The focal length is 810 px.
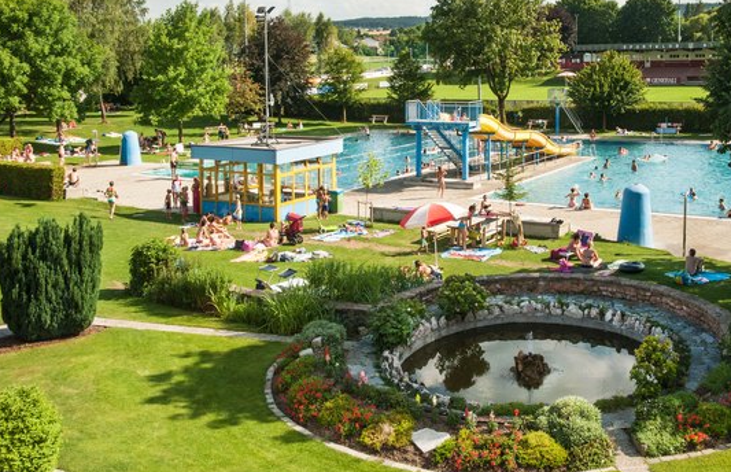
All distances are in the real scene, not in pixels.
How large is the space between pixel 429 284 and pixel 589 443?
8819 mm

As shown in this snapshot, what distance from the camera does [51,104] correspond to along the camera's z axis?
50024 mm

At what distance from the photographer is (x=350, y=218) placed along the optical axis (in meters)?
31.4

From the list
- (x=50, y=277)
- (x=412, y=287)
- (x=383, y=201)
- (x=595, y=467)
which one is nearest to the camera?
(x=595, y=467)

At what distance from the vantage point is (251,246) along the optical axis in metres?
26.2

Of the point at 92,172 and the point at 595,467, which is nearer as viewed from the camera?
the point at 595,467

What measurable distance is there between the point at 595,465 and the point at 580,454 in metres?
0.25

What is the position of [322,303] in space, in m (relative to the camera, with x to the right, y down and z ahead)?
(-0.96, 1.54, 18.43)

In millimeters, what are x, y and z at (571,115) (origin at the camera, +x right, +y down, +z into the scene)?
(16994, -9915, 66207)

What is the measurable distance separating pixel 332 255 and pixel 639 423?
14.1m

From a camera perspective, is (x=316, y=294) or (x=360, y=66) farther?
(x=360, y=66)

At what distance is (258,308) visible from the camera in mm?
18901

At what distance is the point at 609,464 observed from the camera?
1153 centimetres

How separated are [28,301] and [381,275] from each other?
26.1 ft

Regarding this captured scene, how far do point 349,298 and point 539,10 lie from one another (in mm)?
43455

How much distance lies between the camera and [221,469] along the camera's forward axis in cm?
1170

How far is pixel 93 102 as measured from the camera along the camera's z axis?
69128mm

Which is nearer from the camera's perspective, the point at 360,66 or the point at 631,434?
the point at 631,434

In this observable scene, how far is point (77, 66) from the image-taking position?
5119cm

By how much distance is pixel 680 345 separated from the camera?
16147mm

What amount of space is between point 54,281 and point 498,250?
1359 centimetres

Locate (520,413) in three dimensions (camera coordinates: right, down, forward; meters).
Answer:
(2.51, 2.88, 13.10)

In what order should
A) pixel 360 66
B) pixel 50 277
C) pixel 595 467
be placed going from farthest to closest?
pixel 360 66 > pixel 50 277 > pixel 595 467
